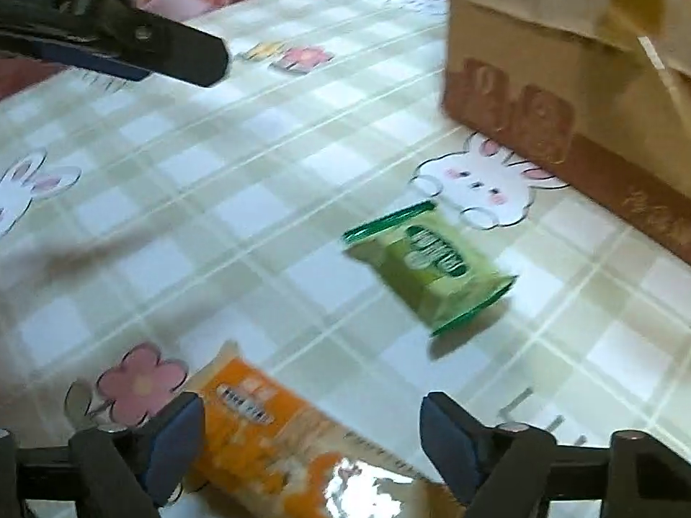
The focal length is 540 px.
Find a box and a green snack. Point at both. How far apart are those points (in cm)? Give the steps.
Box: at (671, 3), depth ≈ 17.2 cm
Green snack: at (415, 251), depth ≈ 23.4 cm
Gap in the image plane ≈ 15.4 cm
Depth gap = 23.4 − 17.2 = 6.2 cm
Straight-line distance = √(gap in the image plane² + depth gap²) = √(15.4² + 6.2²) = 16.6 cm
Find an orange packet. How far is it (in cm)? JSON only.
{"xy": [311, 478], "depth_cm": 14.4}
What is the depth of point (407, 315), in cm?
23.0
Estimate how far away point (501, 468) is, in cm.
7.7
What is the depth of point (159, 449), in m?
0.095
